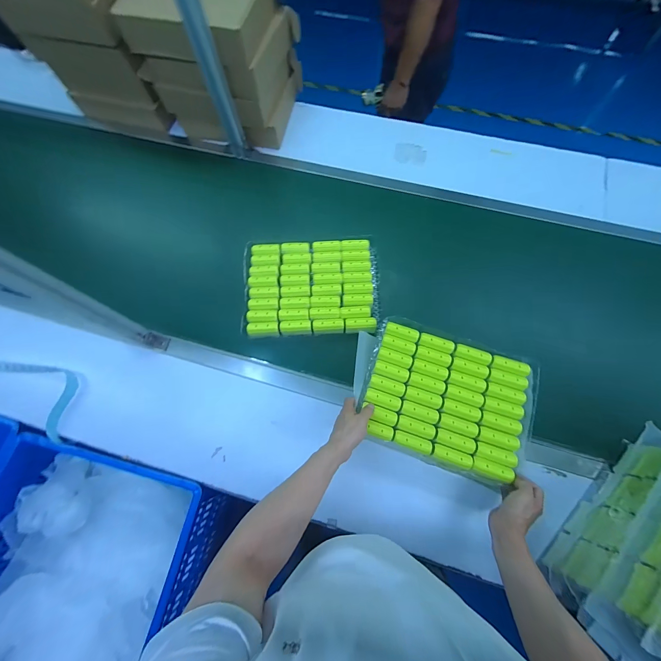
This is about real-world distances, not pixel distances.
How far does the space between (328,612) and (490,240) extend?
3.177ft

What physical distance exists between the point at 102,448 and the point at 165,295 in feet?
1.414

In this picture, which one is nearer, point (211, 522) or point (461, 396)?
point (461, 396)

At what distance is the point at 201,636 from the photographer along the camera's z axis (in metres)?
0.255

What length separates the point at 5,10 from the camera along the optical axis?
0.781 metres

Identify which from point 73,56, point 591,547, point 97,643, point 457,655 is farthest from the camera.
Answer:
point 73,56

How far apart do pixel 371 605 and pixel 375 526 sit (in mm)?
411

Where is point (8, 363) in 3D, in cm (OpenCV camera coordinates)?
(-82.1, 8.5, 77.5)

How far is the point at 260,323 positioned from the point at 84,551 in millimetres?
750

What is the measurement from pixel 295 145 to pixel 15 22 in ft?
2.526

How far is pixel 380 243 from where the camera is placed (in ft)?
3.514

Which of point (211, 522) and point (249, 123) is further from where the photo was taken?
point (249, 123)

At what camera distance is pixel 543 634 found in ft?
1.301

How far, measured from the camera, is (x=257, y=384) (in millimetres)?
760

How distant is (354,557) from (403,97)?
135.0cm

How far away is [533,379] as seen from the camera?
1.178 metres

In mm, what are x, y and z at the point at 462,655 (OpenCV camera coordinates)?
(103, 254, 238)

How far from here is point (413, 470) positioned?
0.701 m

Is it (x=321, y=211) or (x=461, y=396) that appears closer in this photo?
(x=461, y=396)

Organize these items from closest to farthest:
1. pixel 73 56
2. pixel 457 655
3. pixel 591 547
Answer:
pixel 457 655
pixel 591 547
pixel 73 56

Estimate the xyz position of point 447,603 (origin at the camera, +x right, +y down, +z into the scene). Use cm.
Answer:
(12.1, 28.1, 31.2)

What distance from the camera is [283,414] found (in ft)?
2.424

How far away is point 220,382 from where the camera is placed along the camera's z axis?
75.9 cm
